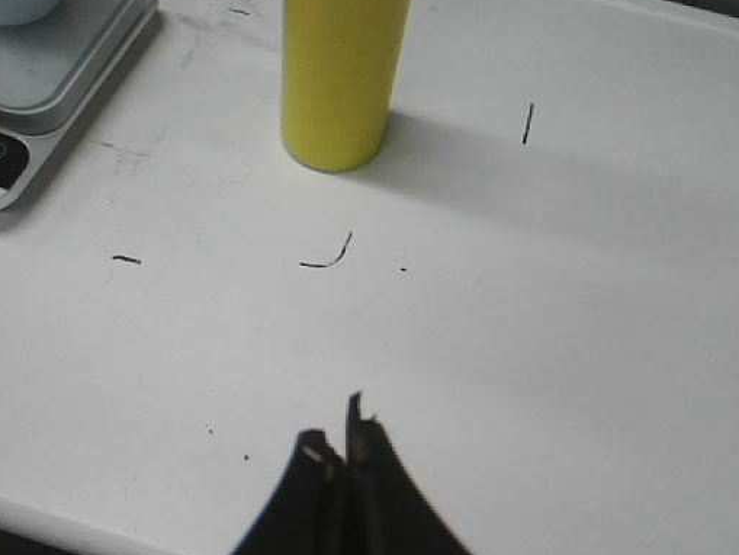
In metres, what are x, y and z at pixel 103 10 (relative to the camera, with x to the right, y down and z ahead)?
(-0.157, -0.157, 0.419)

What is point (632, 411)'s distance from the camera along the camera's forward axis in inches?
14.27

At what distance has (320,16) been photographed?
1.106 feet

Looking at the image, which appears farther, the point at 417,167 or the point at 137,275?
the point at 417,167

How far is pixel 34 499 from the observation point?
30.2 centimetres

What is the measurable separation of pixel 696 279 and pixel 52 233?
1.162 feet

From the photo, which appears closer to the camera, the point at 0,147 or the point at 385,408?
the point at 385,408

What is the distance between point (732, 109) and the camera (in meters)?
0.50

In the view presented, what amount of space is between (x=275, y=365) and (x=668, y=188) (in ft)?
0.88

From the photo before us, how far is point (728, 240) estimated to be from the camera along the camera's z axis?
1.419ft

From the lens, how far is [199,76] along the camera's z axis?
454 mm

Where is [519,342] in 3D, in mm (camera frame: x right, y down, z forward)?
(77, 34, 376)

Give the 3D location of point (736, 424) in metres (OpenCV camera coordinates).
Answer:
(0.181, 0.073, 0.366)

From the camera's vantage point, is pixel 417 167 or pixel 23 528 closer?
pixel 23 528

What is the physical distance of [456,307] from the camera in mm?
384

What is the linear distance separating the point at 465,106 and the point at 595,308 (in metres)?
0.16

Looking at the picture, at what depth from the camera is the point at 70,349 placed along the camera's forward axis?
1.120 ft

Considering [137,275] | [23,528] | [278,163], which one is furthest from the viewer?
[278,163]

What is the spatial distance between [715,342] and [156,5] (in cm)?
38.7

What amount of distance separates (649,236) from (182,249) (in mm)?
267

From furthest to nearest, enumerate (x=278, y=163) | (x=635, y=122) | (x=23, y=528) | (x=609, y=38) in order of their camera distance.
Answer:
(x=609, y=38), (x=635, y=122), (x=278, y=163), (x=23, y=528)

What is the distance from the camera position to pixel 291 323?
36.6 cm

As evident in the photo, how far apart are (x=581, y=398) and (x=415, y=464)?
0.09m
